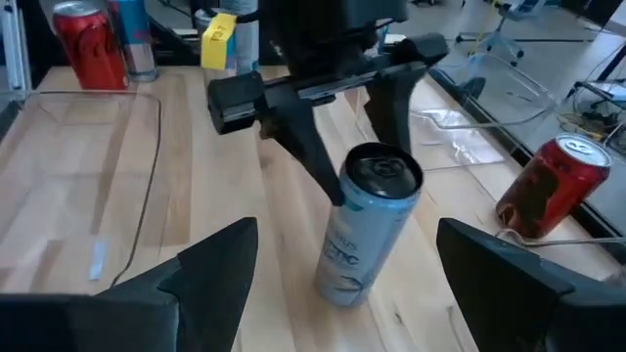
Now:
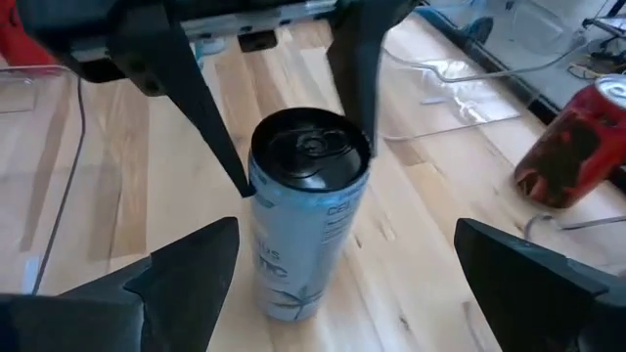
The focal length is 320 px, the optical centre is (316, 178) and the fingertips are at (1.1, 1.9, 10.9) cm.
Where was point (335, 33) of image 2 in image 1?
[371, 93]
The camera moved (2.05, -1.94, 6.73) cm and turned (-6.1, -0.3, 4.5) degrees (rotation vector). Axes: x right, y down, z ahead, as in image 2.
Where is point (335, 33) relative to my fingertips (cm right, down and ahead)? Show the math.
In image 1: (371, 93)
Lens distortion: small, but the parallax is too slight for a reliable depth
Estimated depth: about 17.7 cm
Right of the camera = (x - centre x) * depth / focal length = (335 - 316) * 17.7 / 320 = 1.1 cm
Down from the camera = (y - centre y) * depth / focal length = (33 - 178) * 17.7 / 320 = -8.0 cm
From the fingertips = (right, down, depth) - fingertips = (1.1, -8.0, 17.7) - (1.1, 1.9, 10.9) = (0.0, -9.9, 6.8) cm
Would closing now pinch that exact spot? no
